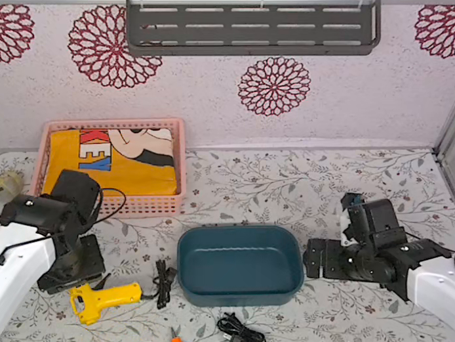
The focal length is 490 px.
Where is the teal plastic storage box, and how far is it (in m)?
(216, 265), 1.031 m
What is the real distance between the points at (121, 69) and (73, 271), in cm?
56.9
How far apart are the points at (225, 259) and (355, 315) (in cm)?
28.0
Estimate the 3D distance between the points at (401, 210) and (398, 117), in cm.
25.3
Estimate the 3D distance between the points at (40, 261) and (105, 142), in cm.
63.1
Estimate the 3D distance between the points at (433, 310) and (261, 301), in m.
0.413
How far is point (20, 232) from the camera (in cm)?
55.6
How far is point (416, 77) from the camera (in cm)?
114.1
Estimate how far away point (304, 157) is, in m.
1.234
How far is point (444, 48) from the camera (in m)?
1.077
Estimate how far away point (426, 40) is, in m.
1.063
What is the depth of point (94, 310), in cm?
79.6
